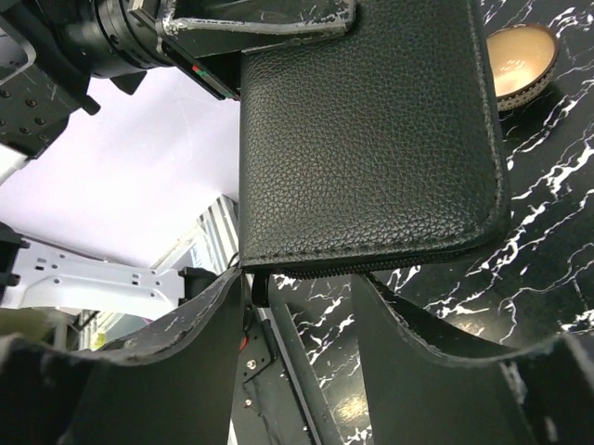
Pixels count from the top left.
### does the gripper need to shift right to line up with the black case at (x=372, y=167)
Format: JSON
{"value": true}

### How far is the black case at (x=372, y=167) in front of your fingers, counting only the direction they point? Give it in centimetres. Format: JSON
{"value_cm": 1.2}

